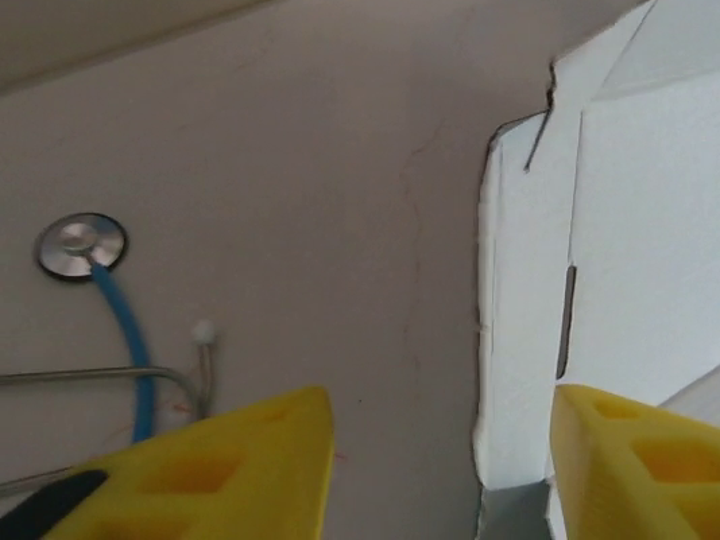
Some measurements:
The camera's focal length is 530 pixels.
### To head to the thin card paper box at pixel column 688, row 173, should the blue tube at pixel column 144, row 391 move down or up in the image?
Up

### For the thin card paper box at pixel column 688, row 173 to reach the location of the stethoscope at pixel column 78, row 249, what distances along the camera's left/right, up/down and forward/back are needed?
28 cm left; 3 cm down; 15 cm forward

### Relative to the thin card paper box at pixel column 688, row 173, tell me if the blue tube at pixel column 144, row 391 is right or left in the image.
Left

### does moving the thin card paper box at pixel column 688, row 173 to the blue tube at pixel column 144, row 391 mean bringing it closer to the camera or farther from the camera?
Farther

